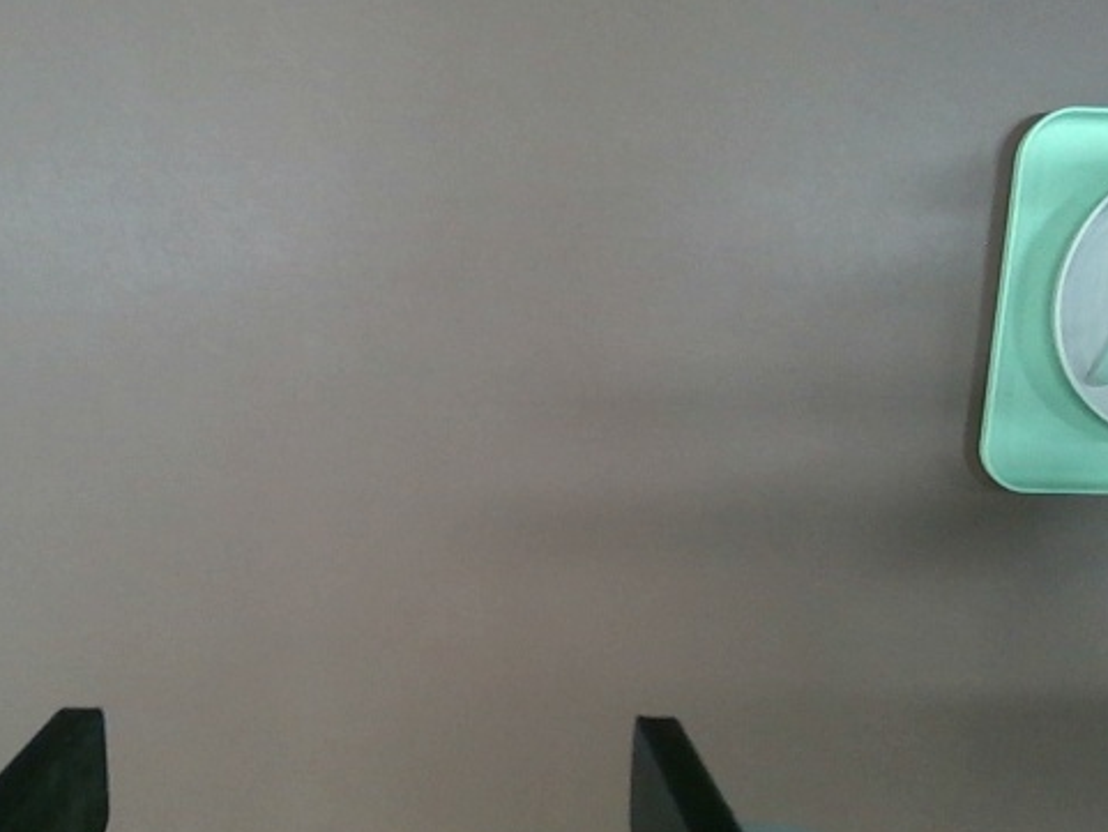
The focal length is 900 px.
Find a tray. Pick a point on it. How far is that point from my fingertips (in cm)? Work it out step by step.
Where the fingertips would meet: pixel (370, 767), depth: about 16.4 cm
Tray: pixel (1040, 307), depth: about 62.2 cm
Forward = object depth - fingertip depth = 62.2 - 16.4 = 45.8 cm
Right of the fingertips: about 44.2 cm
Down from the fingertips: about -14.8 cm
Straight-line distance = sqrt(forward^2 + right^2 + down^2) = sqrt(45.8^2 + 44.2^2 + (-14.8)^2) = 65.3 cm
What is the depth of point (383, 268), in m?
0.61
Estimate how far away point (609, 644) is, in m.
0.66
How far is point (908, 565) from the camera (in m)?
0.65
